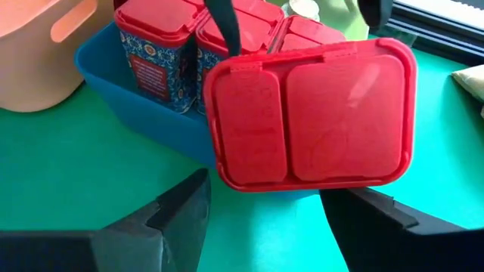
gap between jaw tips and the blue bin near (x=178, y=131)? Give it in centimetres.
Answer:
7.9cm
